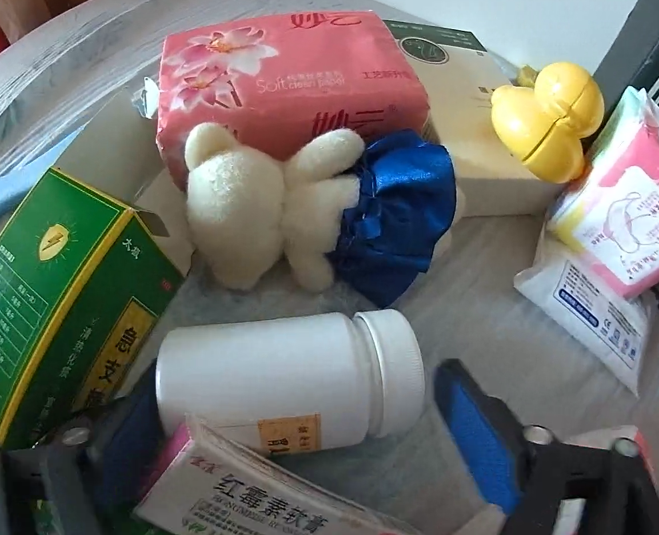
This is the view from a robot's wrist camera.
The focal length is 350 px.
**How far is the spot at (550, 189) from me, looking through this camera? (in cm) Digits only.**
14.9

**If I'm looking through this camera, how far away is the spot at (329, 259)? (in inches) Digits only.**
5.4

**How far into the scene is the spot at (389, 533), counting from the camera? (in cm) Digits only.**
8.8

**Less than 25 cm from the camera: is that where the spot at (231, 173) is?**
yep

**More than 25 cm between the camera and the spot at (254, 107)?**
nope

